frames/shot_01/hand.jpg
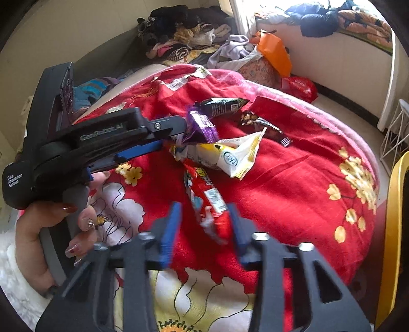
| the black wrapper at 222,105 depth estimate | 17.9 cm. |
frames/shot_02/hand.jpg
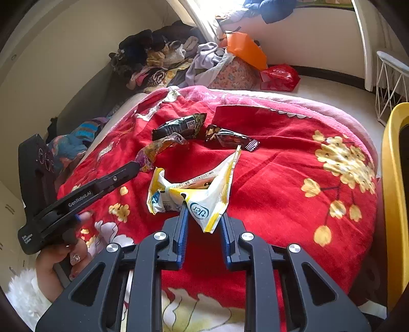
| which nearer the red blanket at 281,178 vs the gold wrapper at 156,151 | The red blanket. |
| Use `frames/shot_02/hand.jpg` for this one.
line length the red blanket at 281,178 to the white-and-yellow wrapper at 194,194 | 8.0 cm. |
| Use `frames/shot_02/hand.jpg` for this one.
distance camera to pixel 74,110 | 143.8 cm. |
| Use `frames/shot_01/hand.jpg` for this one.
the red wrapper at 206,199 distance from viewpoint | 11.6 cm. |
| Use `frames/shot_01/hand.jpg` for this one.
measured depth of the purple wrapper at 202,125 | 14.8 cm. |
